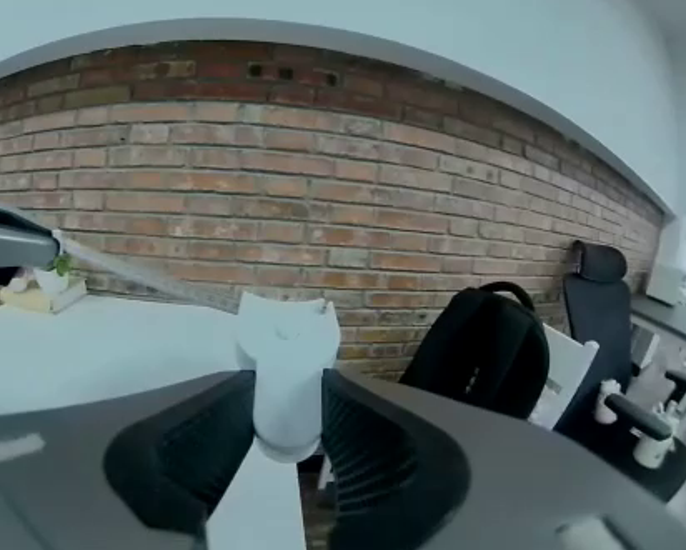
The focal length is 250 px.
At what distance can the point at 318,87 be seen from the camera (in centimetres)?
53.1

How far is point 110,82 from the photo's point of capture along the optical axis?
0.367m

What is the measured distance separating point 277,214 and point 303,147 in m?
0.180

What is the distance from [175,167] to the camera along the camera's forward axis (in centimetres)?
49.6

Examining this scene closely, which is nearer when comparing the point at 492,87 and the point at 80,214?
the point at 80,214

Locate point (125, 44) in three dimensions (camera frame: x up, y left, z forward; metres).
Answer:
(0.552, 0.491, 0.312)

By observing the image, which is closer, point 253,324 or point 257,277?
point 253,324

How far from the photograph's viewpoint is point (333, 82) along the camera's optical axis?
0.536 meters

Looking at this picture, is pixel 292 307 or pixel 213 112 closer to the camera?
pixel 292 307

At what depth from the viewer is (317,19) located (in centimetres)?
36.7

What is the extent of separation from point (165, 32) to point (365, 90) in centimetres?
50.6

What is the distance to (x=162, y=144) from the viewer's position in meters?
0.468

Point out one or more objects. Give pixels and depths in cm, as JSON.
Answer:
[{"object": "white tape measure case", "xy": [287, 364], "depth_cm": 10.5}]

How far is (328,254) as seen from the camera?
667 mm

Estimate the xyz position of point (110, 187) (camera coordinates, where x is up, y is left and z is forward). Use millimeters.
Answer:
(221, 591, 456)

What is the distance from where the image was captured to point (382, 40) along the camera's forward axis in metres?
0.423

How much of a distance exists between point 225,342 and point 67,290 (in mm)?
470

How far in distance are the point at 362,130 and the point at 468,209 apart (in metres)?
0.403
